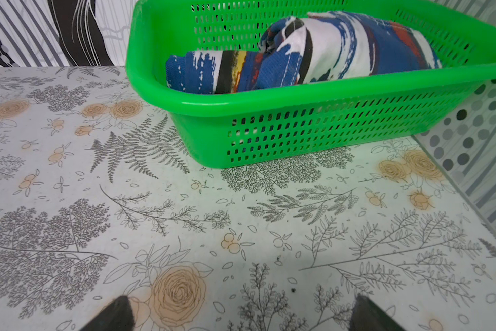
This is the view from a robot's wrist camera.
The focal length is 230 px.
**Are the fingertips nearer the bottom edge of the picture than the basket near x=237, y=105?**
yes

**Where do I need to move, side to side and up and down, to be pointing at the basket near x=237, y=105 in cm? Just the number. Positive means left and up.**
0.4, 6.2

